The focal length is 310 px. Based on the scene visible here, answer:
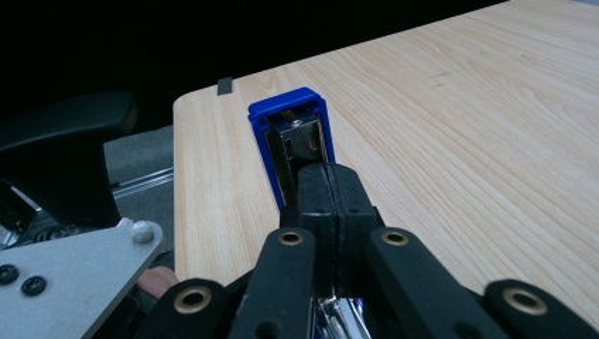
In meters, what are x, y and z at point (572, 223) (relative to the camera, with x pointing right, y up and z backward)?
(0.174, -0.035, -0.194)

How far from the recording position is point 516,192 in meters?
0.218

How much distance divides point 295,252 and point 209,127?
310 millimetres

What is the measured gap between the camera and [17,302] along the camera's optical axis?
66 mm

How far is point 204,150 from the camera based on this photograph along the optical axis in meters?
0.321

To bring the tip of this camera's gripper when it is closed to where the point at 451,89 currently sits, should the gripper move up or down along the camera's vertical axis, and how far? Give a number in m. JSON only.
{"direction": "up", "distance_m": 0.093}

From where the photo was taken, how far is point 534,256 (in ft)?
0.599

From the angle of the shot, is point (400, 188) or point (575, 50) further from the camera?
point (575, 50)

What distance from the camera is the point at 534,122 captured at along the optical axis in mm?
271

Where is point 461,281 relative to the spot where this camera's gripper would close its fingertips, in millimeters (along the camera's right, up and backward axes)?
(86, -59, -66)

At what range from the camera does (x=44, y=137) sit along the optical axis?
294mm

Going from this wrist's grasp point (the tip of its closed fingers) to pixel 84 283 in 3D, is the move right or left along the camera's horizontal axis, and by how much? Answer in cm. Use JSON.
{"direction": "left", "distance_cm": 5.5}

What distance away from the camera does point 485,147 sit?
257mm

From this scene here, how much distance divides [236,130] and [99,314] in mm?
290

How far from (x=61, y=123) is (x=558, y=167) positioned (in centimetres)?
44.5

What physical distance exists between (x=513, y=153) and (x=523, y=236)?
8.4cm

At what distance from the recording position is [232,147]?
0.317 metres

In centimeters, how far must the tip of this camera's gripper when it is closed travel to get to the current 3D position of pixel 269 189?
15.4

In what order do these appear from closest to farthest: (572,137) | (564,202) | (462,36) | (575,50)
(564,202), (572,137), (575,50), (462,36)

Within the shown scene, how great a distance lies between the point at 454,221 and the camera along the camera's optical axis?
0.210 metres

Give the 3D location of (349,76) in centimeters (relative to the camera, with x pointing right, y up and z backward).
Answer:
(6.4, 11.7, -38.8)

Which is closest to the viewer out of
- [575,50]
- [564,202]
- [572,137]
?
[564,202]

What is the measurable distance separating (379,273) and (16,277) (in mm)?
80

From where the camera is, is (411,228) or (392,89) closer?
(411,228)

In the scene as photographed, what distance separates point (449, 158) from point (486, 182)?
35mm

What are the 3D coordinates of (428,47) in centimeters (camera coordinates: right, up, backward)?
(17.7, 16.6, -41.7)

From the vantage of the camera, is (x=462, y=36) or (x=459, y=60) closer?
(x=459, y=60)
